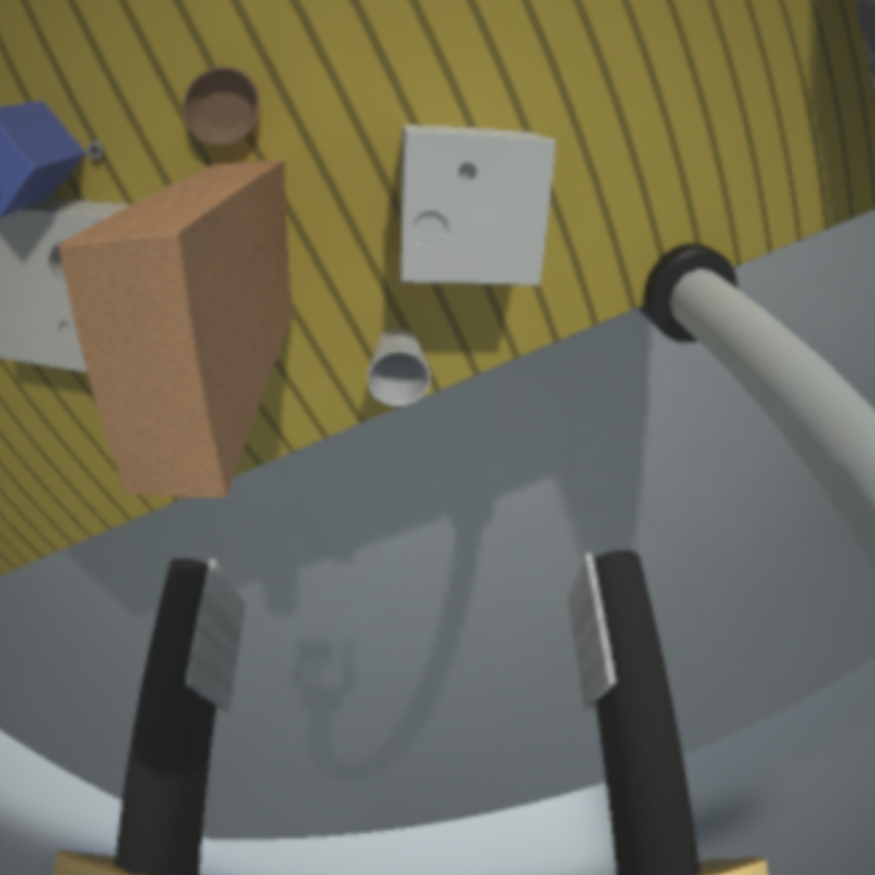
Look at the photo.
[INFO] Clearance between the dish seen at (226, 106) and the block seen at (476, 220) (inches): 4
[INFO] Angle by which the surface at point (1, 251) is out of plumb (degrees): 90
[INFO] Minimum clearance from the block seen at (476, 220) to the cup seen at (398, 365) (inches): 2
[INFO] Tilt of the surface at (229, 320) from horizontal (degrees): 90
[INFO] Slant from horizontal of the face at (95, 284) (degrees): 0
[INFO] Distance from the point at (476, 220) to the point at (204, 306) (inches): 8
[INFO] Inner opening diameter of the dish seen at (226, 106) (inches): 2
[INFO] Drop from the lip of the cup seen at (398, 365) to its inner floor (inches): 2
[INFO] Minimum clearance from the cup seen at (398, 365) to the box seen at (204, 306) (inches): 3
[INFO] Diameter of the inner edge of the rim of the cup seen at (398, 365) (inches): 2
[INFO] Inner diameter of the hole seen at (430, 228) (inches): 1
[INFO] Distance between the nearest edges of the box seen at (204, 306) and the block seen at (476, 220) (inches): 3
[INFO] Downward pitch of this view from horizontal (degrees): 54
